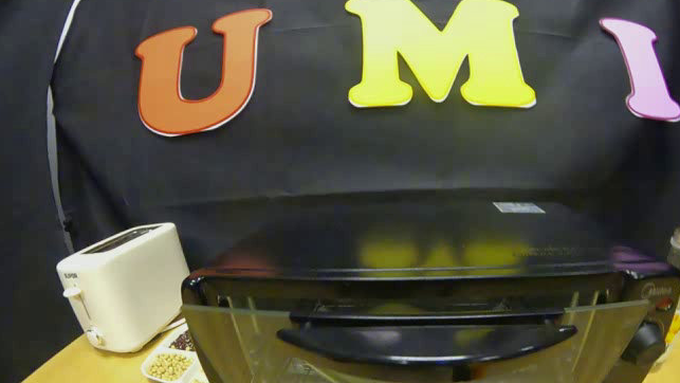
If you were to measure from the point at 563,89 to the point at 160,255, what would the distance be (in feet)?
2.503

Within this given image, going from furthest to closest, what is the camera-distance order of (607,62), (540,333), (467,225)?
(607,62) > (467,225) > (540,333)

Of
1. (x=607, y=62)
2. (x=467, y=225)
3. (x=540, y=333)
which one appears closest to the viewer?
(x=540, y=333)

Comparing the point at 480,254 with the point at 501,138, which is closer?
the point at 480,254

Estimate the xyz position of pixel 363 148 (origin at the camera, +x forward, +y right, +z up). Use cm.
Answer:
(58.5, 3.9, 8.6)

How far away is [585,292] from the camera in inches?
5.70

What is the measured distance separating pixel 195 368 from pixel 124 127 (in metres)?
0.586

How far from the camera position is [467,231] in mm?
241

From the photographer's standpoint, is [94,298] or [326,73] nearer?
[94,298]

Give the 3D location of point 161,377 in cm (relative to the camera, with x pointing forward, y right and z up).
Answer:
(29.9, -22.1, -22.9)

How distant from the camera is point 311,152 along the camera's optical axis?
1.953 ft

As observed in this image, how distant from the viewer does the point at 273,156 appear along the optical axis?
603 mm

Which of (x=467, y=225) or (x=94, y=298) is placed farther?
(x=94, y=298)

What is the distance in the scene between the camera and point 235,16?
0.591 meters

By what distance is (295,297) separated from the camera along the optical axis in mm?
172

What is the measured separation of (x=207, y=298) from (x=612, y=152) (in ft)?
2.267

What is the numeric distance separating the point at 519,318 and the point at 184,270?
53.0cm

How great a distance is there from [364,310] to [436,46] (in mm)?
561

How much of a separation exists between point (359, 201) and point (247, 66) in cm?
36.5

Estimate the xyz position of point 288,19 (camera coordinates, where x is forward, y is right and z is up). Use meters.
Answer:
(0.582, -0.110, 0.389)

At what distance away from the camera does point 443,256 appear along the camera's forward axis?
188mm

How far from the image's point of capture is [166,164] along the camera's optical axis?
0.624 metres

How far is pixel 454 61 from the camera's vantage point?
1.798ft
